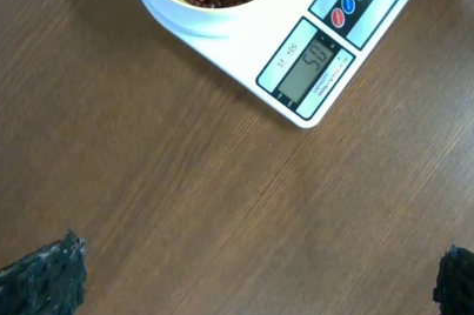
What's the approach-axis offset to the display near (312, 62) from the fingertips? Around 23.4 centimeters to go.
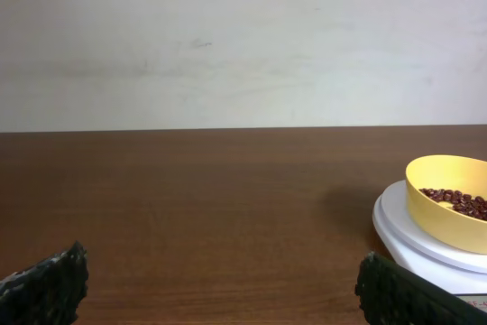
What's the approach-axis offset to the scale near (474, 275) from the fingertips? Around 12.0 centimeters to go.
